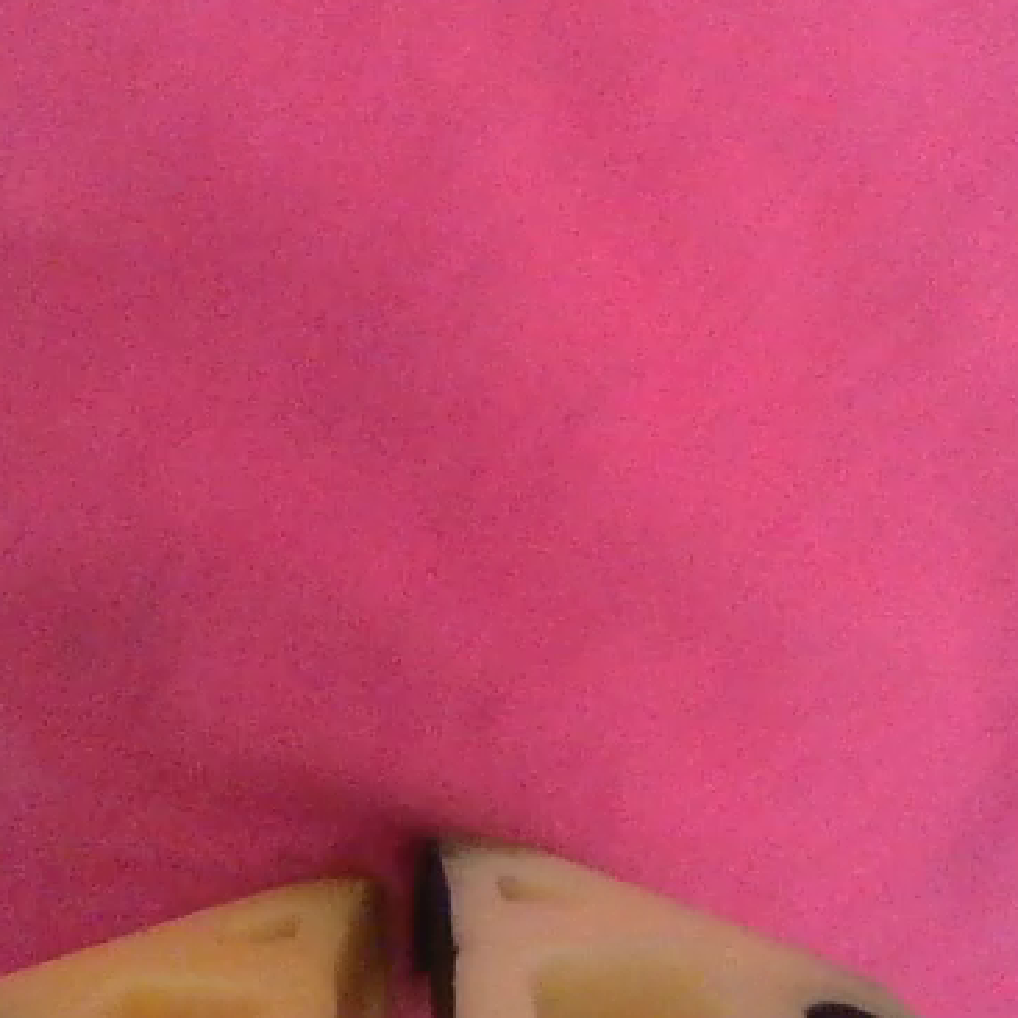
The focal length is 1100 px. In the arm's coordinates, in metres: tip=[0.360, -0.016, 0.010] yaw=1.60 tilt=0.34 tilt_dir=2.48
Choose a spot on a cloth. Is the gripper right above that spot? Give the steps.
Cloth: at (221, 354)
Where the gripper would land: (392, 888)
Offset right in the image ≈ -0.012 m
Offset up in the image ≈ 0.045 m
Image right, in the arm's axes = (cos(yaw), sin(yaw)) = (cos(1.60), sin(1.60)) = (-0.029, 1.000)
Image up, in the arm's axes = (-sin(yaw), cos(yaw)) = (-1.000, -0.029)
Move = offset right × image right + offset up × image up = -0.012 × (-0.029, 1.000) + 0.045 × (-1.000, -0.029) = (-0.045, -0.013) m
Goal = tip + move = (0.360, -0.016) + (-0.045, -0.013) = (0.315, -0.029) m
Length of the move = √((-0.045)² + (-0.013)²) = 0.047 m
Lined up (within 0.02 m)? 0.047 ≥ 0.02, so no
